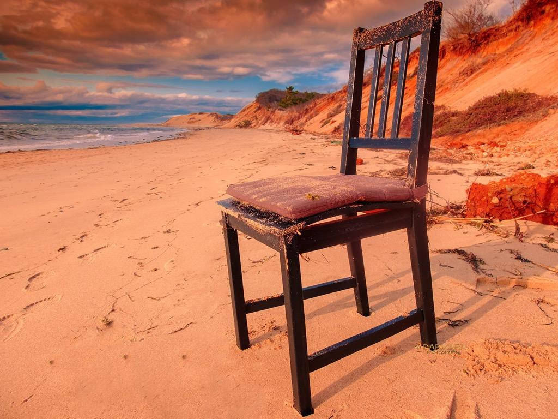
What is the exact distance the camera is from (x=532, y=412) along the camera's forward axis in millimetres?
1202

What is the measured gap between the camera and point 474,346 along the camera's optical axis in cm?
155

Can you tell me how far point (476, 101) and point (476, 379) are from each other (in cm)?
1003

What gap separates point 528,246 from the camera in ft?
8.10

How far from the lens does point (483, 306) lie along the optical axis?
1.87 m

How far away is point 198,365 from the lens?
1600 millimetres

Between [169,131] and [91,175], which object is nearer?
[91,175]

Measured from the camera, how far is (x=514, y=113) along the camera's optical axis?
7676 mm

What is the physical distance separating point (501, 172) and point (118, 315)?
4.81 metres

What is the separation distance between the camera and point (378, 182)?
149cm

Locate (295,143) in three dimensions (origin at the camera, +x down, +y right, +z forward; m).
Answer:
(-2.25, 0.55, 11.72)

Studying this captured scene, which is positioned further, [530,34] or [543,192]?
[530,34]

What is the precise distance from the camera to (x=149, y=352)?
5.61ft

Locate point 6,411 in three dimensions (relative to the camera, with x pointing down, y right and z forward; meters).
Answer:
(0.83, -1.12, 1.41)

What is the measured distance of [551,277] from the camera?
2014mm

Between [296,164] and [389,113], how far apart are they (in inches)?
380

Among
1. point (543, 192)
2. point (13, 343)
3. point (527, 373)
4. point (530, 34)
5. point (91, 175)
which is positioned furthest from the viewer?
point (530, 34)

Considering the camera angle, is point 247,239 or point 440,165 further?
point 440,165

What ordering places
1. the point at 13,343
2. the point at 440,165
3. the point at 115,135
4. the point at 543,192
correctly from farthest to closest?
the point at 115,135 → the point at 440,165 → the point at 543,192 → the point at 13,343

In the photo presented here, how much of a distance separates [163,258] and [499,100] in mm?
9020

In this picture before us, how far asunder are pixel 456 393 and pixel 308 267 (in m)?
1.29

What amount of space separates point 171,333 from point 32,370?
64cm

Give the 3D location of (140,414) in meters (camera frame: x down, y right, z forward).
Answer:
(0.81, -0.54, 1.34)
